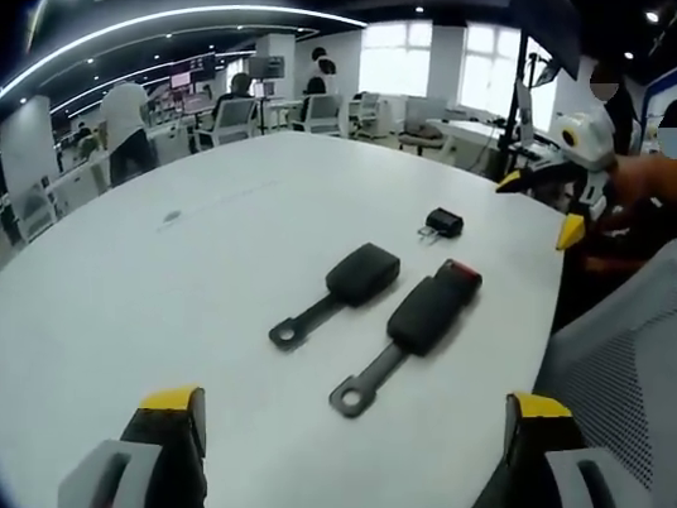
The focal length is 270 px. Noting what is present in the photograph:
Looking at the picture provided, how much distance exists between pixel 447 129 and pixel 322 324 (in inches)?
62.70

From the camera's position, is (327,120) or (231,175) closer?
(231,175)

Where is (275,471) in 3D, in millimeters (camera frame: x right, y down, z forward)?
(-45, 148, 134)

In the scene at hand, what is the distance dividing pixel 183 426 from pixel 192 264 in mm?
287

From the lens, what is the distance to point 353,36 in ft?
13.684

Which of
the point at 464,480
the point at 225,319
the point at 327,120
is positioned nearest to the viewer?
the point at 464,480

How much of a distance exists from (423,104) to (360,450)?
3429 mm

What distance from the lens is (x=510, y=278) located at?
0.301 m

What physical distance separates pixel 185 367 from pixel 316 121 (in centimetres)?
259.2

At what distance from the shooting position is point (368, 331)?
24.0cm

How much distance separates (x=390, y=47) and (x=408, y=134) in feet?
9.287

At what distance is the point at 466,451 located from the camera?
14.2 centimetres

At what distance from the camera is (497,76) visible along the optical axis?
3074 mm

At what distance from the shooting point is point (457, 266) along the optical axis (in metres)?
0.276

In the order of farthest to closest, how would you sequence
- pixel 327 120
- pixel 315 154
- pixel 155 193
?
pixel 327 120
pixel 315 154
pixel 155 193

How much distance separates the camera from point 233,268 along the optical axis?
0.308m

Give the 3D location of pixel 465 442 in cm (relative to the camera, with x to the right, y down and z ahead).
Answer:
(9.5, 14.3, 14.8)

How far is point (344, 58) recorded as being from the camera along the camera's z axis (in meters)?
4.522

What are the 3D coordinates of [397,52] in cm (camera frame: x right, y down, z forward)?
(104.9, -382.2, 390.3)

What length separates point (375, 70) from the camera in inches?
170.38

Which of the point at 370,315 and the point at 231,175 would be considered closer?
the point at 370,315

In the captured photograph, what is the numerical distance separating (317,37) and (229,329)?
661.8cm
